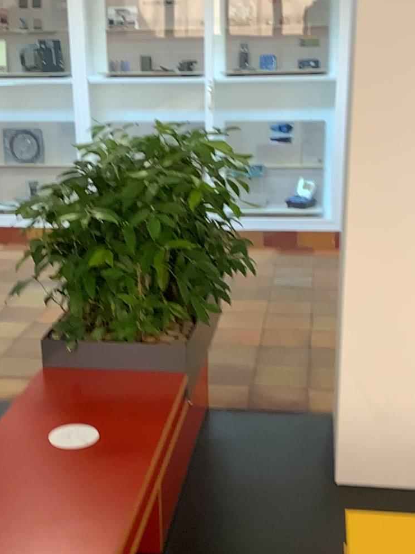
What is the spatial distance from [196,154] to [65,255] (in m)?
0.59

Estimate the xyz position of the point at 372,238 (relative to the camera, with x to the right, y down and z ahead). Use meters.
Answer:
(0.52, -0.12, 2.85)

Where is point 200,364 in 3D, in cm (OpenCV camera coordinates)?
(-3, 32, 324)

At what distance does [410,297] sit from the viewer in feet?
9.44

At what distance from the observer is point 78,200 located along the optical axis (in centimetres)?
297

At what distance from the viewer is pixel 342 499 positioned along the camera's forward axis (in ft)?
9.86

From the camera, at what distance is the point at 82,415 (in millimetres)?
2631

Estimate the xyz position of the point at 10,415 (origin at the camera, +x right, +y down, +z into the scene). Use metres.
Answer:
(-0.58, 0.41, 2.61)

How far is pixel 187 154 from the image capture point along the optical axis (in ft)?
10.4

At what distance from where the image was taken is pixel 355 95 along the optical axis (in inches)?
107

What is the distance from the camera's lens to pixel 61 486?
223 cm

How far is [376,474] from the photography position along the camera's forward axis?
3041 mm

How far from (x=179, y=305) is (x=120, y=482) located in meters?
0.91

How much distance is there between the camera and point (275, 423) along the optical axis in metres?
3.60
